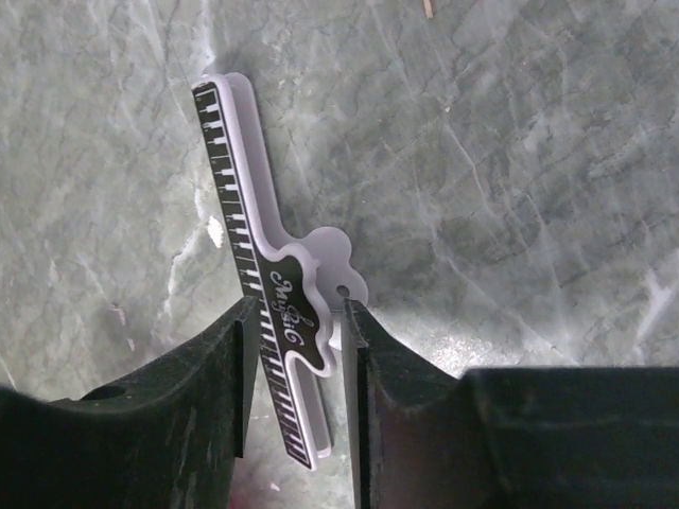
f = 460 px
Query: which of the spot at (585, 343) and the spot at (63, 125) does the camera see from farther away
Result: spot at (63, 125)
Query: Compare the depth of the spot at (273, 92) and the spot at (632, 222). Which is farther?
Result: spot at (273, 92)
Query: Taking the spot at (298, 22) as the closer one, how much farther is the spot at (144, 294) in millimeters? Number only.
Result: 68
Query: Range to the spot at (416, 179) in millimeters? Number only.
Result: 135
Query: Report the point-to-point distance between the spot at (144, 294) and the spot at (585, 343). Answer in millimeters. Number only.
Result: 169
